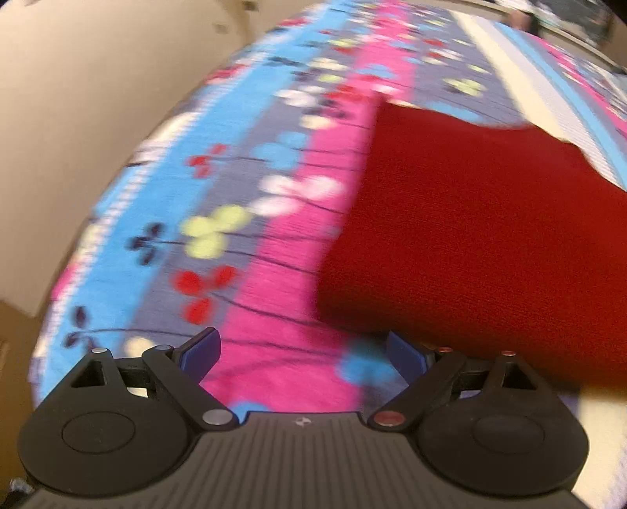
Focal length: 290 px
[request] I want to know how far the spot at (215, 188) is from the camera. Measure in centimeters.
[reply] Estimated at 30.9 centimeters.
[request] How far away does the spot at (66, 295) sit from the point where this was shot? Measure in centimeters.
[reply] The camera is 26.1 centimeters from the spot at (66, 295).
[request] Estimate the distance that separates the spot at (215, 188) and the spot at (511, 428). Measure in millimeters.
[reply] It's about 325 millimeters.
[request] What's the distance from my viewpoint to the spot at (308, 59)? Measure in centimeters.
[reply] About 49.5 centimeters from the camera.
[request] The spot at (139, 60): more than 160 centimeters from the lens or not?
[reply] Nope.
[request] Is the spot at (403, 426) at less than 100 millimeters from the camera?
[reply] Yep.
